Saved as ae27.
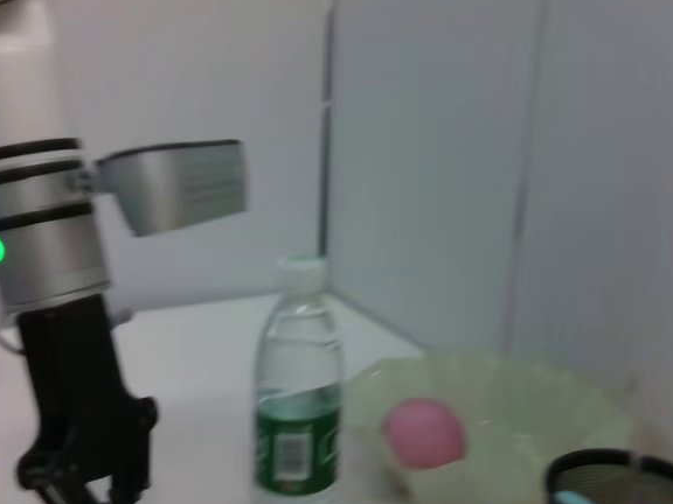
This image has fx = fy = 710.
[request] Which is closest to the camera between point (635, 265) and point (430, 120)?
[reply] Point (635, 265) is nearer the lens.
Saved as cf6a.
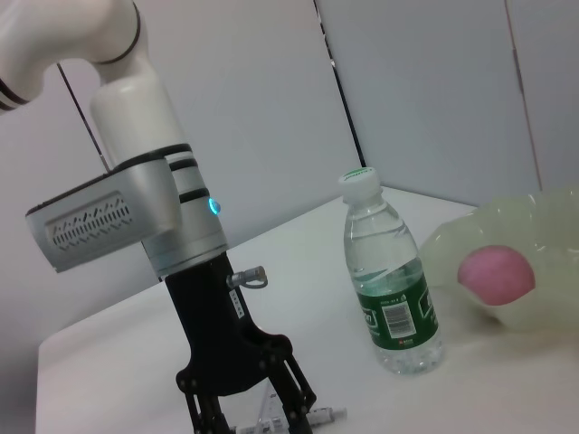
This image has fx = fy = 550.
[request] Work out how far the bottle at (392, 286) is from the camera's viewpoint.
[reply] Looks like 0.441 meters.
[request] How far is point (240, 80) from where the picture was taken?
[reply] The depth is 0.876 meters.
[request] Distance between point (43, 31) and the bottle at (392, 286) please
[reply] The distance is about 0.305 meters.
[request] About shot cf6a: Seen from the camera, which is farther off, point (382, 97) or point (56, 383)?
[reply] Point (382, 97), it's more distant.
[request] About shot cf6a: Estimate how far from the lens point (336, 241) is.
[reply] About 0.808 meters from the camera.
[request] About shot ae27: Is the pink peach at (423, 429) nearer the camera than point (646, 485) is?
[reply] no
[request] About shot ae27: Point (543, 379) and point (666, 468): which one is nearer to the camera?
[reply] That's point (666, 468).
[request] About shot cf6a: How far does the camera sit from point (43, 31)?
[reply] It's 0.343 meters away.
